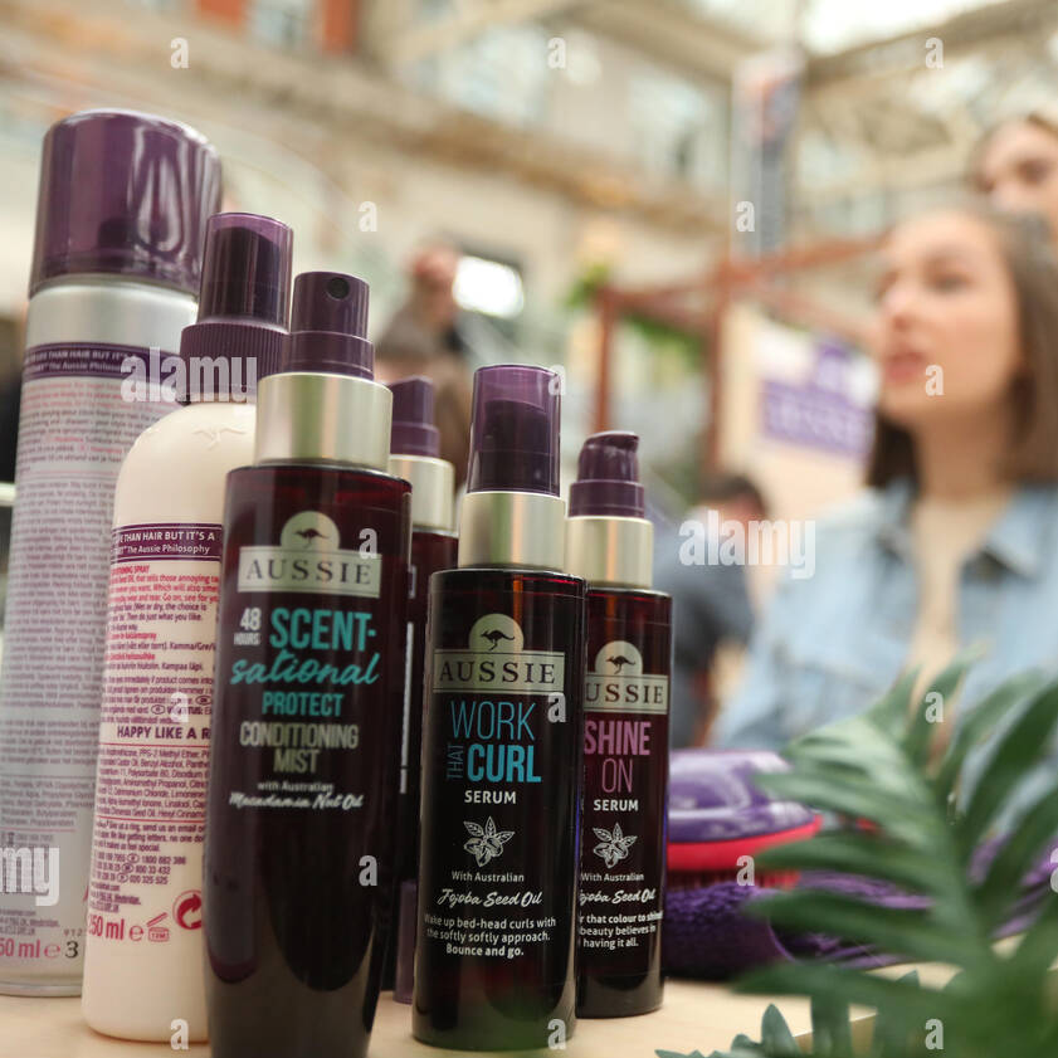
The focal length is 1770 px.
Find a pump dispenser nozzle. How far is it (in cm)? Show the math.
Pixel: (513, 471)
Edge pixels: (511, 564), (517, 365)
Size in the image = sqrt((517 - 511)^2 + (564 - 365)^2) = 199 px
True size ≈ 4.6 cm
Depth = focal length * true size / size in the image = 1770 * 4.6 / 199 = 40.9 cm
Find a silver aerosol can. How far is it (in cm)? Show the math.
Pixel: (66, 502)
Edge pixels: (13, 993), (131, 116)
Size in the image = sqrt((131 - 13)^2 + (993 - 116)^2) = 885 px
True size ≈ 21.8 cm
Depth = focal length * true size / size in the image = 1770 * 21.8 / 885 = 43.6 cm
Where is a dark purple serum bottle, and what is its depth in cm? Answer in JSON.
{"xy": [307, 703], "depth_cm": 36.8}
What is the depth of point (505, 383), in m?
0.421
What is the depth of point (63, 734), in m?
0.428
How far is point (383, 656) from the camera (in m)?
0.379
